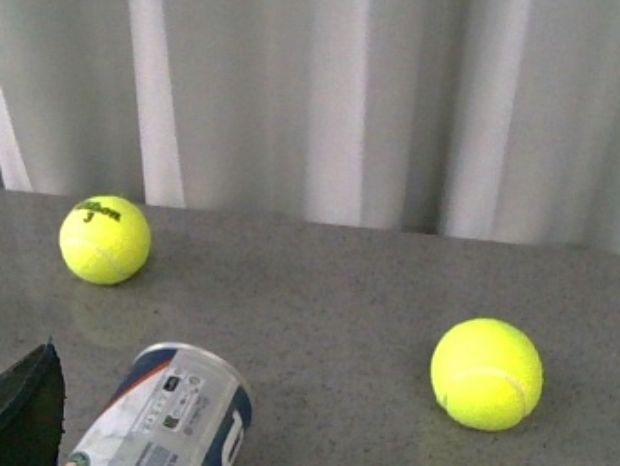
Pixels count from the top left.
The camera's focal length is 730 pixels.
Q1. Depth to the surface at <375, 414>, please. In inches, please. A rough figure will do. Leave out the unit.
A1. 19

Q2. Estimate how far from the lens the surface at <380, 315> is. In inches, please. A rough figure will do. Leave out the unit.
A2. 22

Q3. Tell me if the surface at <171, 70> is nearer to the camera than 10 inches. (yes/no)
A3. No.

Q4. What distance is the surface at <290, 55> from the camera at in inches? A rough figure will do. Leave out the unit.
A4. 24

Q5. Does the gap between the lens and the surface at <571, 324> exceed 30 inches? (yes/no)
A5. No.

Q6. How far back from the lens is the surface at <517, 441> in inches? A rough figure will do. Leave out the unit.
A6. 18

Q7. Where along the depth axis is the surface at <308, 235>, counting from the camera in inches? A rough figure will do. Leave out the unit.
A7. 26

